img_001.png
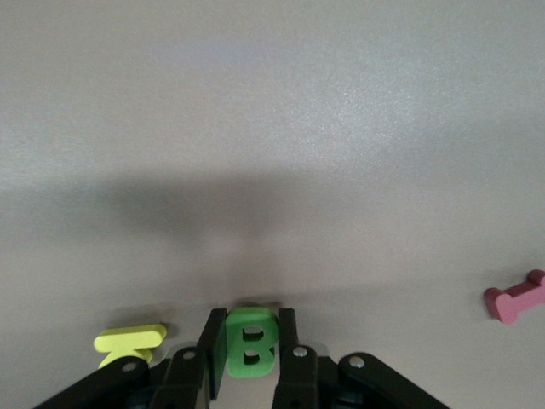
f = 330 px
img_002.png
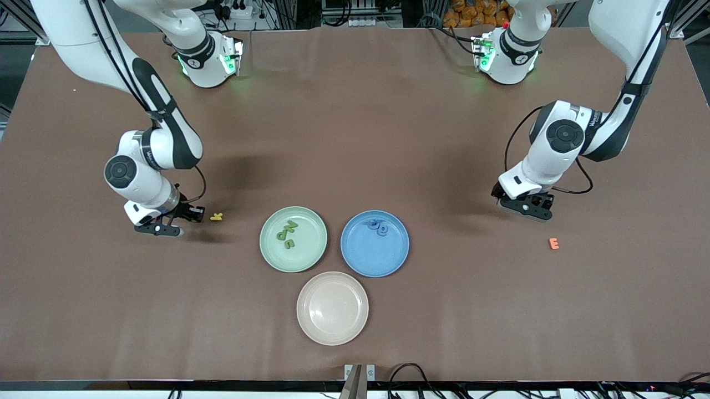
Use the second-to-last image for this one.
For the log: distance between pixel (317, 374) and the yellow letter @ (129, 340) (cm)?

10.4

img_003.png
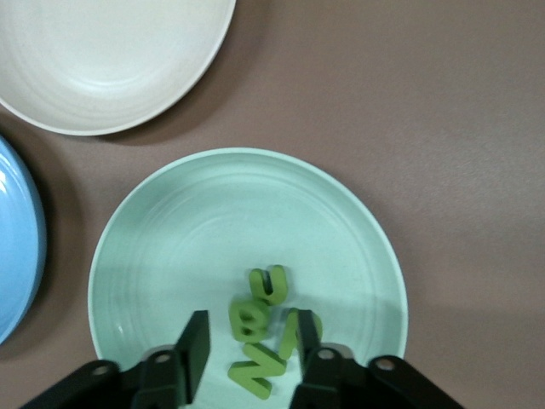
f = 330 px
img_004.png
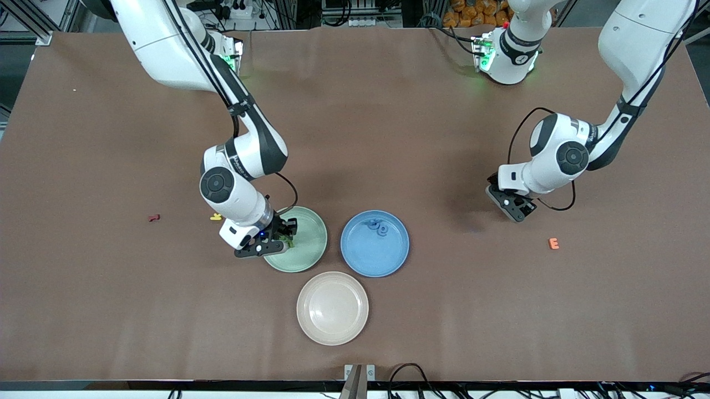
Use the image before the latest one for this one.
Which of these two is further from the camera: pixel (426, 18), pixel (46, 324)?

pixel (46, 324)

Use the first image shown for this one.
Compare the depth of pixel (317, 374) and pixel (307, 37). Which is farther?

pixel (307, 37)

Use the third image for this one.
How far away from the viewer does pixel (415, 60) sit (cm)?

20.2

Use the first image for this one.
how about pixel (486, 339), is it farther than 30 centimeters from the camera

No

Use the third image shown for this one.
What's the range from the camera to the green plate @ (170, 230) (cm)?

22.2

